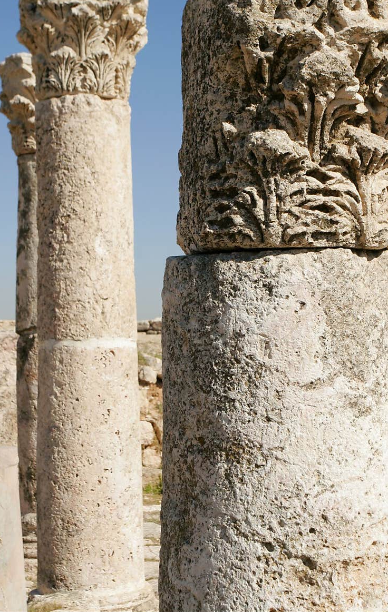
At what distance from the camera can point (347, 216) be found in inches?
123

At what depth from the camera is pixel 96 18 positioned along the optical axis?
6.92 m

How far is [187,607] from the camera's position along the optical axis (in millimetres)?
3204

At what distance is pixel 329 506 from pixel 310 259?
84 cm

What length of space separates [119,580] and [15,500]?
75.9 inches

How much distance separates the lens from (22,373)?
9174 millimetres

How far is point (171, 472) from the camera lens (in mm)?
3347

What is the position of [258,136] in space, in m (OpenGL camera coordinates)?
(0.22, 0.58, -3.04)

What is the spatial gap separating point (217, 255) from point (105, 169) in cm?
373

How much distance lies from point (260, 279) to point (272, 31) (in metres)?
0.84

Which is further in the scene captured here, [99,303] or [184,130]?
[99,303]

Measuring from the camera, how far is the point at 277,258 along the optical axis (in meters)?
3.08

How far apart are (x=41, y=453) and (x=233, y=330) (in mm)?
3951

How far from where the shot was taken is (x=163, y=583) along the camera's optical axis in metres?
3.37

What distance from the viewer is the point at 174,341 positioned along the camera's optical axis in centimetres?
331

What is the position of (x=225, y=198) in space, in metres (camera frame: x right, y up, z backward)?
(0.11, 0.38, -3.16)

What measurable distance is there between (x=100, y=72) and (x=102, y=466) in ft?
9.87

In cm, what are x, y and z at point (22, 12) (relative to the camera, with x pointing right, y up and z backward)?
(-135, 232, -702)

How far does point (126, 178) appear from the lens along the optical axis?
22.9ft

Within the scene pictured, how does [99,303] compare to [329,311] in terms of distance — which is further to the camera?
[99,303]

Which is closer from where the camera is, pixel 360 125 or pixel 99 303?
pixel 360 125
